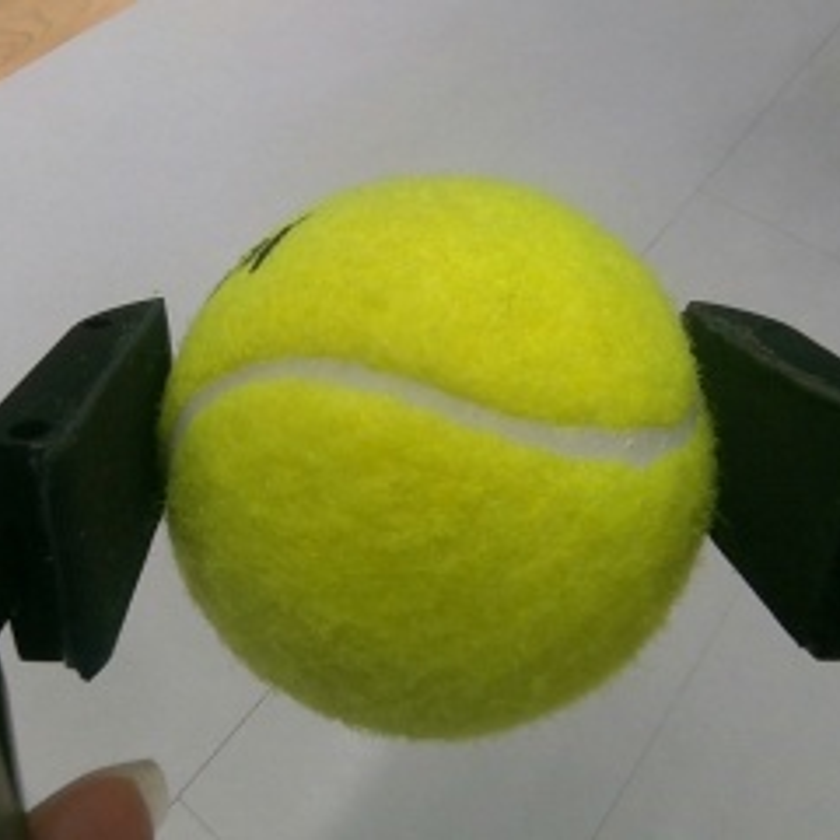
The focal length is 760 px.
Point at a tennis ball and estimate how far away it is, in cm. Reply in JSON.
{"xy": [439, 453], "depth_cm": 7.6}
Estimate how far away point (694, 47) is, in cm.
38.5
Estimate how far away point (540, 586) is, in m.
0.078
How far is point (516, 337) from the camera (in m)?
0.079
